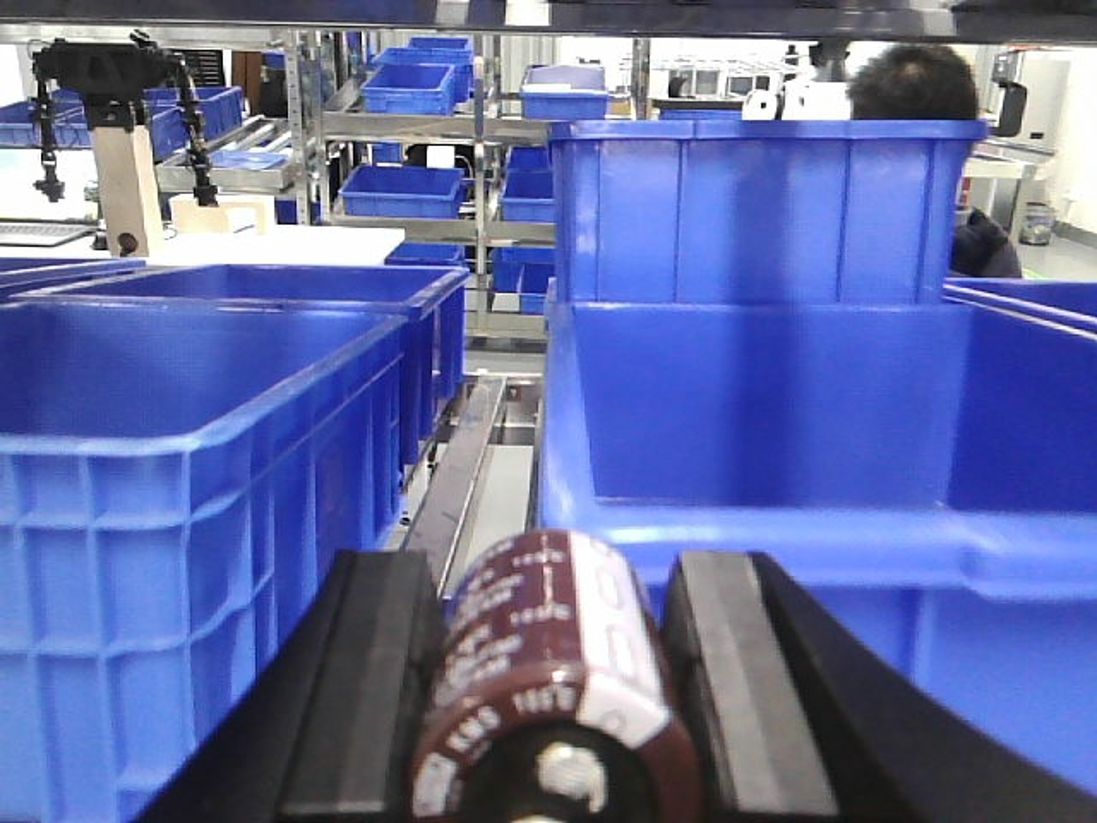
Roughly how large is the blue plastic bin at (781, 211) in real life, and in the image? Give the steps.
Real span ≈ 31.2 cm
Endpoints: (557, 211), (953, 211)
Span in pixels = 953 - 557 = 396 px
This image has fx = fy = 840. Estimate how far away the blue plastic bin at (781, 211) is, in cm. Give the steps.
Distance from the camera = focal length · real span / span in pixels = 840 · 31.2 / 396 = 66.2 cm
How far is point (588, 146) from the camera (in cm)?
66.1
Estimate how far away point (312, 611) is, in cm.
10.6
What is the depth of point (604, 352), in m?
0.662
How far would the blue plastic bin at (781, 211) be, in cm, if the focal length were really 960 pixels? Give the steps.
Distance from the camera = focal length · real span / span in pixels = 960 · 31.2 / 396 = 75.6 cm
